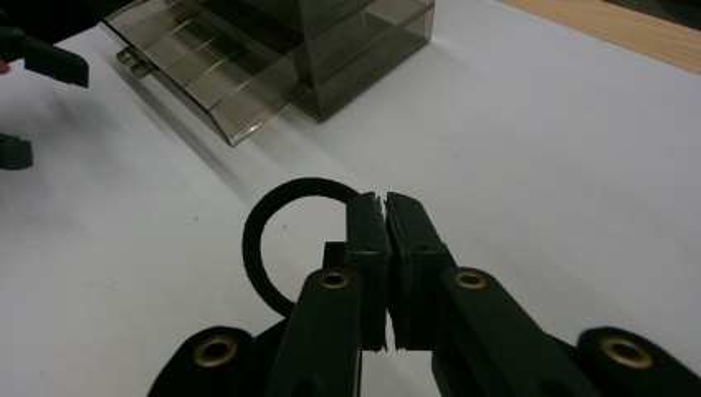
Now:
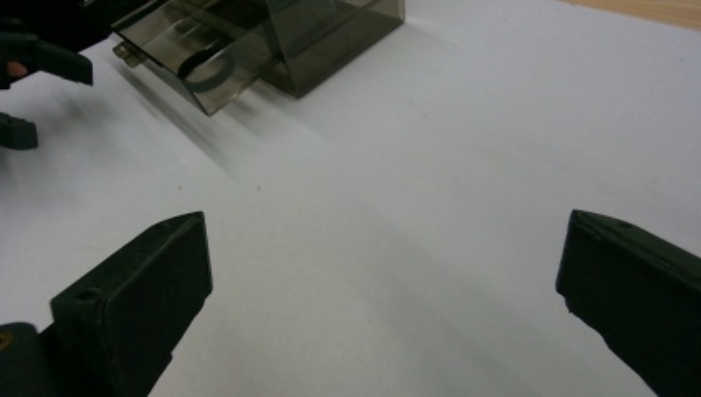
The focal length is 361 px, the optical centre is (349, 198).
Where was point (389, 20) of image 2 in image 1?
[415, 40]
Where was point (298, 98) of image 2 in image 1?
[320, 122]
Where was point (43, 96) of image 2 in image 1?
[25, 92]
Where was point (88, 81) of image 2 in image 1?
[83, 83]
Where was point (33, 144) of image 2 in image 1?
[28, 164]
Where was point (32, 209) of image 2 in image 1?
[26, 232]
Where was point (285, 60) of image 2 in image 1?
[313, 86]
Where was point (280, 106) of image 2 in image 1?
[301, 130]
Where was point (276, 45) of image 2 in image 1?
[306, 71]
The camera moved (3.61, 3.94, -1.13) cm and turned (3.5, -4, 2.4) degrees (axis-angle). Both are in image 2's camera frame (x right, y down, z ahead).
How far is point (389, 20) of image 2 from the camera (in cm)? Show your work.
Same point in image 1: (415, 40)
Lens distortion: small
Without the rotation = (415, 40) rotated by (-3.5, 4, -2.4) degrees = (433, 60)
Disparity in x = 433 - 389 = 44 px
Pixels from centre = 433 - 349 = 84 px
Depth = (focal length * move right - pixels from centre * move ahead) / disparity = (361 * 3.61 - 84 * (-1.13)) / 44 = (1303.21 - (-94.92)) / 44 = 1398.13 / 44 = 31.8 cm
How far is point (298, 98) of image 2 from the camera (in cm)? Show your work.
Same point in image 1: (320, 122)
Lens distortion: small
Without the rotation = (320, 122) rotated by (-3.5, 4, -2.4) degrees = (343, 146)
Disparity in y = 146 - 98 = 48 px
Pixels from centre = 146 - 198 = -52 px
Depth = (focal length * move down - pixels from centre * move ahead) / disparity = (361 * 3.94 - (-52) * (-1.13)) / 48 = (1422.34 - 58.76) / 48 = 1363.58 / 48 = 28.4 cm
